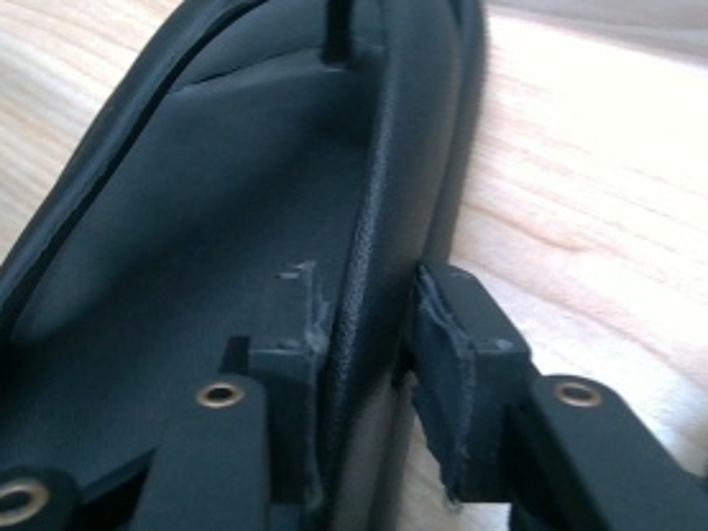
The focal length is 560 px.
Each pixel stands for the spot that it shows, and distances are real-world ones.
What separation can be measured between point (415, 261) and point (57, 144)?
0.507ft

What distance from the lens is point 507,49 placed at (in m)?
0.182

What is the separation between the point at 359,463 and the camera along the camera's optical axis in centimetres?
8.6

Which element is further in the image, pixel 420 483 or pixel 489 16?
pixel 489 16

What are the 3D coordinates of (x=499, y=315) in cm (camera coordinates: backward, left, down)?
(-8.4, -2.2, 0.7)

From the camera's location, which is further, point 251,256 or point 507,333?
point 251,256

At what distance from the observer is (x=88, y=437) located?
133mm

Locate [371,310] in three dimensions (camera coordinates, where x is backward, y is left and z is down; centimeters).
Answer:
(-9.2, -0.3, 0.7)

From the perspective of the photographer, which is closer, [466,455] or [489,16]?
[466,455]

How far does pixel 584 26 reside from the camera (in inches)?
7.17

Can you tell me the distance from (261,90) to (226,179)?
3.5cm

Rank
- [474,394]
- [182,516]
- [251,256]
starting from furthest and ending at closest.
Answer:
[251,256] → [474,394] → [182,516]

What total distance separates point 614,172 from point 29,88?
0.213 metres

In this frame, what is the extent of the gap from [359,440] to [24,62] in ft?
0.739

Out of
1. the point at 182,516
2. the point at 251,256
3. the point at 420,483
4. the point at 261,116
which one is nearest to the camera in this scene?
the point at 182,516

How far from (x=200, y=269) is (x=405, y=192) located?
0.079 m

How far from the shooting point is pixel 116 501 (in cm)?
6.0

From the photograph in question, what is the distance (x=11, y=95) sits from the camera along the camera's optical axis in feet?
0.701

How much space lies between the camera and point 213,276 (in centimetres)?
16.0

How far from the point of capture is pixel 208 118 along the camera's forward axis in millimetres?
184

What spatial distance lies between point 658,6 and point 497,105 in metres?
0.063

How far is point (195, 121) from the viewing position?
185mm

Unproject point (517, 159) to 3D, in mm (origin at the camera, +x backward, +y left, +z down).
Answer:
(-161, -46, -30)
